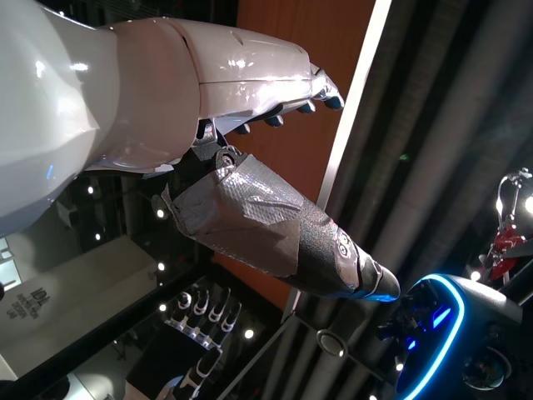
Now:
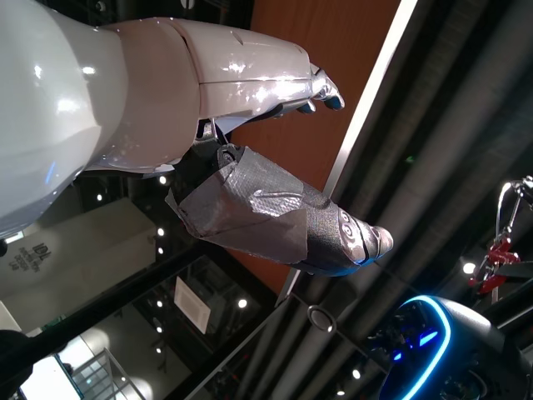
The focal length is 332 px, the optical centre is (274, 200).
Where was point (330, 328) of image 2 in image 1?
[341, 353]
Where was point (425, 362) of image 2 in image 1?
[440, 341]
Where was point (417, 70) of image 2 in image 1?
[402, 86]
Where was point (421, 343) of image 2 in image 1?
[435, 324]
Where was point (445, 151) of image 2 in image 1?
[438, 161]
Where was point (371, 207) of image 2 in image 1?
[371, 224]
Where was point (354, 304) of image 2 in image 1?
[364, 325]
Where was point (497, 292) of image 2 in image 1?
[508, 276]
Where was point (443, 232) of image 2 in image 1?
[446, 243]
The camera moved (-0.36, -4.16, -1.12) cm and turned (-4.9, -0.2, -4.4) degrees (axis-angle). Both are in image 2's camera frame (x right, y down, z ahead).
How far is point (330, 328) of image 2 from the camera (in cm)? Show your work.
In image 1: (341, 353)
Lens distortion: small
With the camera's turn undone = (341, 353) rotated by (4.9, 0.2, 4.4) degrees = (329, 324)
Disparity in y = 324 - 328 = -4 px, too small to triangulate
Estimated depth: about 335.5 cm
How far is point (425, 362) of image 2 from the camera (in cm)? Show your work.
In image 1: (440, 341)
Lens distortion: small
With the camera's turn undone = (440, 341) rotated by (4.9, 0.2, 4.4) degrees = (426, 321)
Disparity in y = 321 - 362 = -41 px
Pixels from centre = 321 - 200 = 121 px
Depth = (focal length * move down - pixels from centre * move ahead) / disparity = (332 * (-4.16) - 121 * (-1.12)) / (-41) = (-1381.12 - (-135.52)) / (-41) = -1245.6 / (-41) = 30.4 cm
